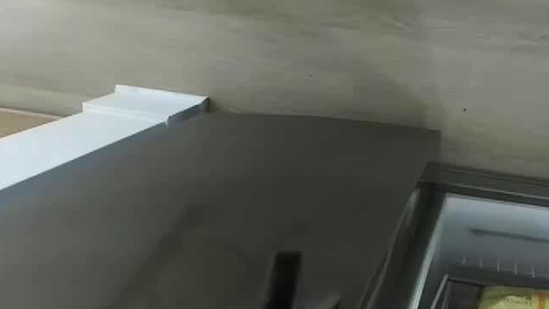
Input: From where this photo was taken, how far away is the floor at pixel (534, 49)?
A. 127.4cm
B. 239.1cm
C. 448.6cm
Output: A
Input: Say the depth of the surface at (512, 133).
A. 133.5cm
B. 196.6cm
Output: A
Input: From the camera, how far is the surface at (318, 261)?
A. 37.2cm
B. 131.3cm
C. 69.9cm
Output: C
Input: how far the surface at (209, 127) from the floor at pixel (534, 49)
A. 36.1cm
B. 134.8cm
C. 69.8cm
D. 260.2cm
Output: C
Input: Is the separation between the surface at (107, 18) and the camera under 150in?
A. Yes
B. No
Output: A
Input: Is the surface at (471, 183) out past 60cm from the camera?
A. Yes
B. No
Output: A
